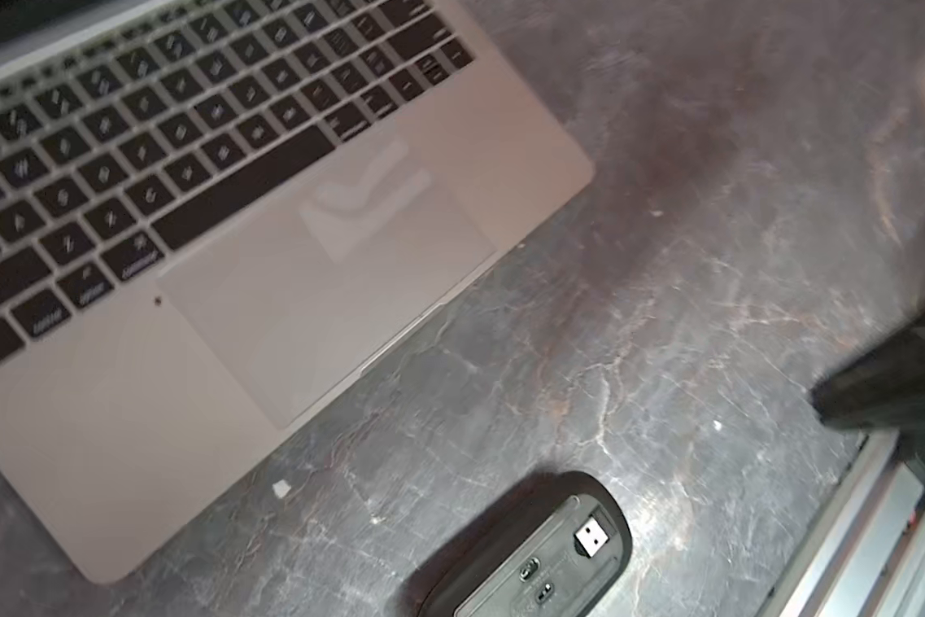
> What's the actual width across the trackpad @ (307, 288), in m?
0.083 meters
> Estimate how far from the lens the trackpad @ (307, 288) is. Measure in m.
0.260 meters
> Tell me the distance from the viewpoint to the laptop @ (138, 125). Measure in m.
0.256 meters
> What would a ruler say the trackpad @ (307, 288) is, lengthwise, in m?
0.135 meters
